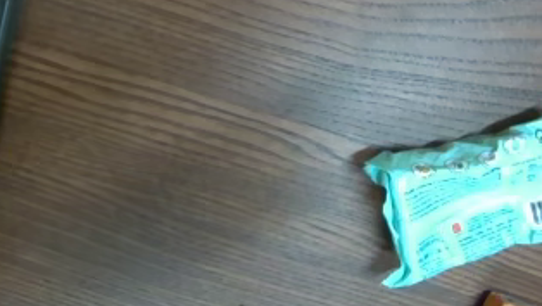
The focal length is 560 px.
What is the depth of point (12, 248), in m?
0.335
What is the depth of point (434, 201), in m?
0.306
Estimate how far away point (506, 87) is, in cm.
33.2
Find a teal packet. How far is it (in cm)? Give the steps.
Location: (480, 192)
Endpoints: (462, 138), (490, 254)
Apparent size = √((490 - 462)² + (254 - 138)²) = 119 px
Real size ≈ 6.9 cm
Depth = focal length × real size / apparent size = 560 × 6.9 / 119 = 32.5 cm
